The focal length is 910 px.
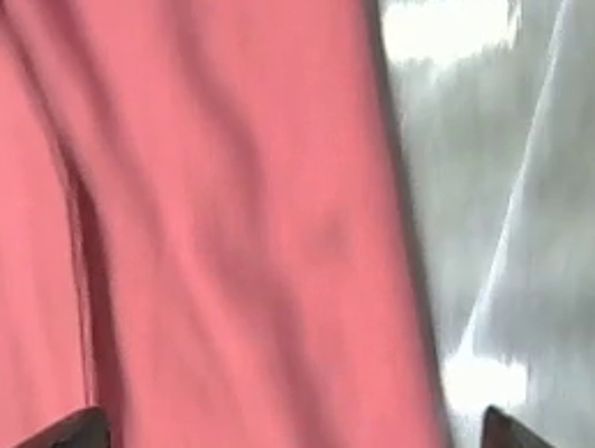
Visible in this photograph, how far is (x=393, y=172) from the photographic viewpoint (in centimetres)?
23.4

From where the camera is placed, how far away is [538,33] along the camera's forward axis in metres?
0.214

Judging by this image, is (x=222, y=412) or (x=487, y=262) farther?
(x=222, y=412)

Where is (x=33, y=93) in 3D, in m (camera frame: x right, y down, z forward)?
(-0.078, -0.038, 0.276)

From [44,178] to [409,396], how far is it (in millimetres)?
128

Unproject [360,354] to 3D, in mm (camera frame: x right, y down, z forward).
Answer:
(17, 35, 239)

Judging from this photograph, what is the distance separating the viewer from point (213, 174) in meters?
0.256

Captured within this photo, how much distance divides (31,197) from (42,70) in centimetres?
3.8

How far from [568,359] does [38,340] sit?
16.7 cm

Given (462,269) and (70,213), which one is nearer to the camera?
(462,269)

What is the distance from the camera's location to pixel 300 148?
0.801 ft

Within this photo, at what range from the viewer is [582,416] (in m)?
0.224

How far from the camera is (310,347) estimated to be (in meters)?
0.244

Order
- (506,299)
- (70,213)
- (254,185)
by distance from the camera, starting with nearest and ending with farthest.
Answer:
(506,299) → (254,185) → (70,213)

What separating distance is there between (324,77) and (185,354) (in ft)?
0.290

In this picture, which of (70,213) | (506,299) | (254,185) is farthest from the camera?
(70,213)

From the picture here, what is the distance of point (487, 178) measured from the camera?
0.225 metres

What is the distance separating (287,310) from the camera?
0.247m

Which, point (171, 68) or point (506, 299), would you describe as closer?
point (506, 299)

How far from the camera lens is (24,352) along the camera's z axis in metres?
0.296

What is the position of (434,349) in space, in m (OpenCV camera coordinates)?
(0.036, 0.033, 0.238)

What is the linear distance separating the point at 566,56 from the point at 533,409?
88mm

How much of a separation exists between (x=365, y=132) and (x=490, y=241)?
0.042 meters
